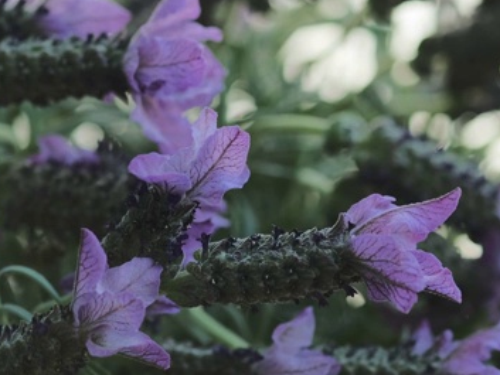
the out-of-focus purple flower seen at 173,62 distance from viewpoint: 23 centimetres
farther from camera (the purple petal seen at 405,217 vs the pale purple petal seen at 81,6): the pale purple petal
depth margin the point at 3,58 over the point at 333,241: 3 centimetres
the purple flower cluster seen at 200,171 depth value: 21 centimetres
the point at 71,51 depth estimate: 23 centimetres
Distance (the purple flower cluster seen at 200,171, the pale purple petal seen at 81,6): 5 centimetres
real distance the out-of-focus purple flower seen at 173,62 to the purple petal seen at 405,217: 5 centimetres
